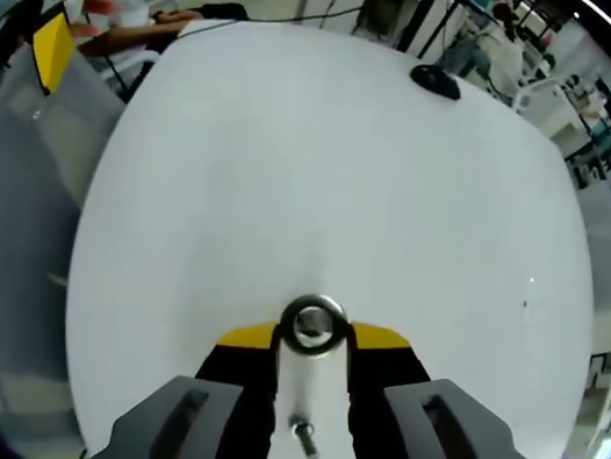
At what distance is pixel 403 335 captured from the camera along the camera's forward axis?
0.21 m

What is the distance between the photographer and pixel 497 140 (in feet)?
1.15

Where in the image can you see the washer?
(313, 323)

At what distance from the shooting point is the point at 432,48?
141.5 cm

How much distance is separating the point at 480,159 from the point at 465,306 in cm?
23.8

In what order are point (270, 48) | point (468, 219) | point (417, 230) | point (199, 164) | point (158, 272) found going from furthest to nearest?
point (270, 48) → point (468, 219) → point (417, 230) → point (199, 164) → point (158, 272)

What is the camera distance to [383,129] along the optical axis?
28.5 centimetres

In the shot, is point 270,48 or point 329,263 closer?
point 329,263

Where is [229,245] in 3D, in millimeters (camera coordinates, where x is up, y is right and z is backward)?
(-15, -67, -209)

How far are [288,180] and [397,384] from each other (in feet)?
0.67

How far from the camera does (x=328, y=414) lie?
178 mm

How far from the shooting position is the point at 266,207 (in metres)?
0.23

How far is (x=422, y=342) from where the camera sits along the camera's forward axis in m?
0.21

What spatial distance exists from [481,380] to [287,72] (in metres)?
0.49

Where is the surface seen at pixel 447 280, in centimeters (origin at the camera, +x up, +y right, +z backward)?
(-5.9, 15.8, -23.8)

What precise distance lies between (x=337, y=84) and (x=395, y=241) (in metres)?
0.23

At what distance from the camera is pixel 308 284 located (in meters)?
0.21

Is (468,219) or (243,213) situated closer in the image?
(243,213)
